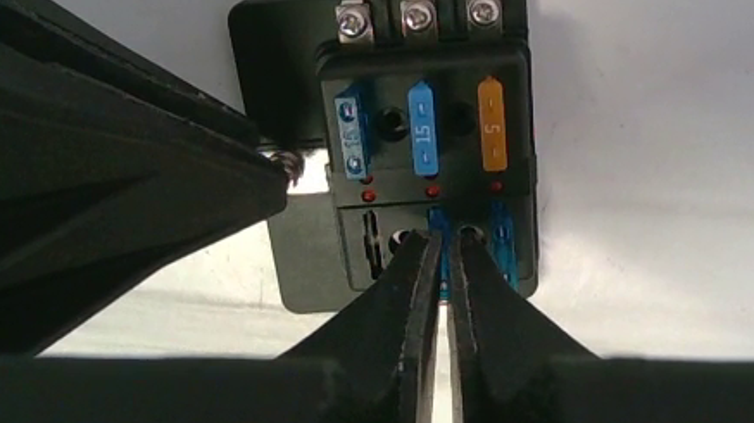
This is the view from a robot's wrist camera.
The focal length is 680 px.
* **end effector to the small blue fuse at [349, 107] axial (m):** 0.021
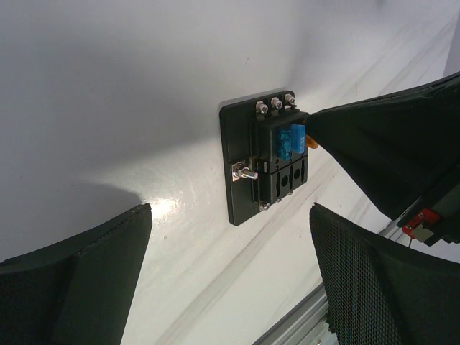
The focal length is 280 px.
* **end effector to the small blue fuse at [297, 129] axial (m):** 0.059
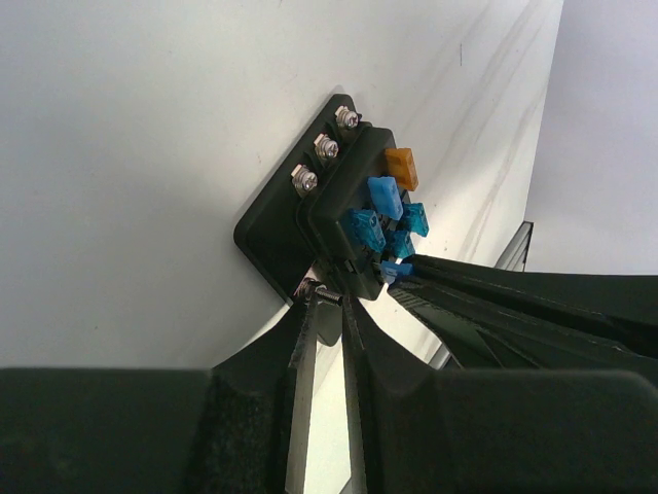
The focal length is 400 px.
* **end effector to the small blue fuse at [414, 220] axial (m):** 0.029
